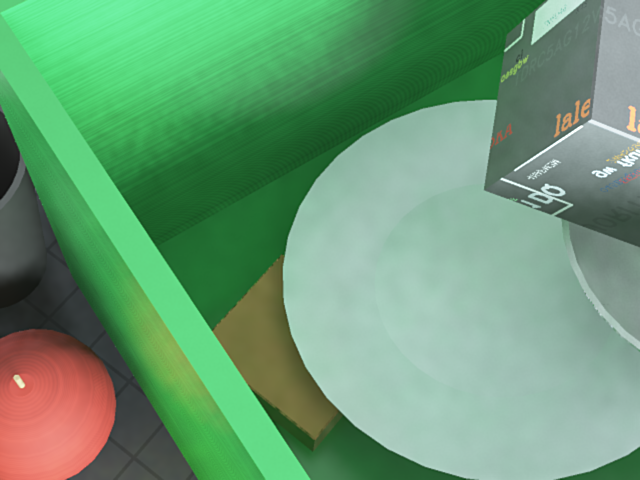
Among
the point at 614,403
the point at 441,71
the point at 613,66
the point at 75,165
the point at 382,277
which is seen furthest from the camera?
the point at 441,71

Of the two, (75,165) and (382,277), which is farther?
(382,277)

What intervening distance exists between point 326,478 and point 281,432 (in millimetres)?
31

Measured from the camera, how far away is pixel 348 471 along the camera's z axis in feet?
1.631

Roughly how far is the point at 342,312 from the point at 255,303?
4.3cm

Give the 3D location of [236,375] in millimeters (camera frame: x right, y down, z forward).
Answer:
(-23, 38, 289)

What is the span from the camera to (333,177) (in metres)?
0.532

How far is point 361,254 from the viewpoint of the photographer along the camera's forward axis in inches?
20.44

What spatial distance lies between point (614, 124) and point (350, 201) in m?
0.204

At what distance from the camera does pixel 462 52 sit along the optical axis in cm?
57.4

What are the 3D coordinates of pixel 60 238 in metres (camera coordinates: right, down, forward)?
(-0.118, -0.001, 0.473)

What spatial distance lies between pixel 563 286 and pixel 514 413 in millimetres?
73

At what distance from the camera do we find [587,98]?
0.345 metres

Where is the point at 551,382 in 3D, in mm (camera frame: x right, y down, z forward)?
(107, 66, 483)

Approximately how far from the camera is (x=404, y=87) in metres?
0.566

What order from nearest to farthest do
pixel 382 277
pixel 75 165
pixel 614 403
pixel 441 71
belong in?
pixel 75 165
pixel 614 403
pixel 382 277
pixel 441 71

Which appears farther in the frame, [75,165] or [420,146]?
[420,146]

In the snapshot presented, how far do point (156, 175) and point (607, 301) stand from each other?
0.697ft

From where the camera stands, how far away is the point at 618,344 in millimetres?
489

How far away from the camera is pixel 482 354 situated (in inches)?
19.37

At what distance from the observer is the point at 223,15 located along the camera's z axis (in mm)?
413

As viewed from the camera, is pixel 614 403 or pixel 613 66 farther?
pixel 614 403
